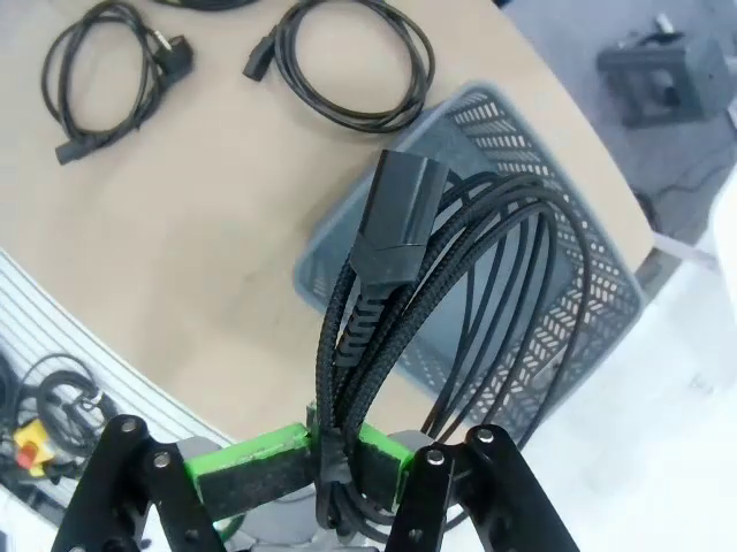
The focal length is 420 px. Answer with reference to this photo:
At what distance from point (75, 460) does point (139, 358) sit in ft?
1.48

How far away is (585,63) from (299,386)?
146.5 centimetres

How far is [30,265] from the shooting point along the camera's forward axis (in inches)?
15.26

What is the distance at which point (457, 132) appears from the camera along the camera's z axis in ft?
1.36

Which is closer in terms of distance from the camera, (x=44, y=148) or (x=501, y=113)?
(x=501, y=113)

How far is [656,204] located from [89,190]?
1.88 m

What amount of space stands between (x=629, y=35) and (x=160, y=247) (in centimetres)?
173.8

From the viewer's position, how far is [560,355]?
1.436 ft

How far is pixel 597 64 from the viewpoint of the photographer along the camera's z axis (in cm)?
122.8

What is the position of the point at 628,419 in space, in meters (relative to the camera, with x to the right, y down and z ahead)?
(0.945, 0.484, 1.280)

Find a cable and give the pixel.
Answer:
(397, 220)

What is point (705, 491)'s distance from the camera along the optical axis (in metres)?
0.92

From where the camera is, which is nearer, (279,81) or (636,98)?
(279,81)

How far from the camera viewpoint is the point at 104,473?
3.15 inches

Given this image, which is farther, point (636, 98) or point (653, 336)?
point (653, 336)

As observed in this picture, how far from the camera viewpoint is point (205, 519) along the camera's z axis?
0.07m

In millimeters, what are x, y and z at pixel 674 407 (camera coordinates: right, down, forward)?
(1074, 426, 1161)

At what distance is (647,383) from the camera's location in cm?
130.7
